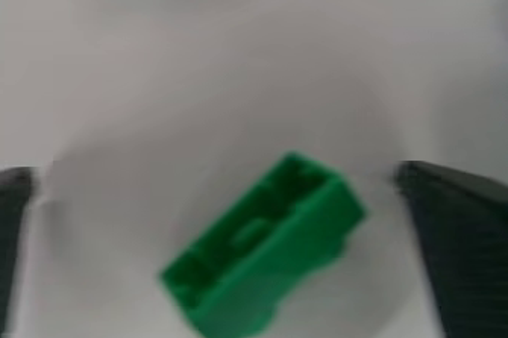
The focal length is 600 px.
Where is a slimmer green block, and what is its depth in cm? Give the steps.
Position in the image: (287, 228)
Endpoints: (191, 322), (340, 176)
Size in the image = sqrt((340 - 191)^2 + (322 - 176)^2) = 209 px
Actual size ≈ 3.0 cm
Distance from the camera = focal length * actual size / size in the image = 600 * 3.0 / 209 = 8.6 cm
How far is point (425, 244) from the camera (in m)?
0.087
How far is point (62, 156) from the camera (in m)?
0.105
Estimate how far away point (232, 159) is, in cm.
10.4
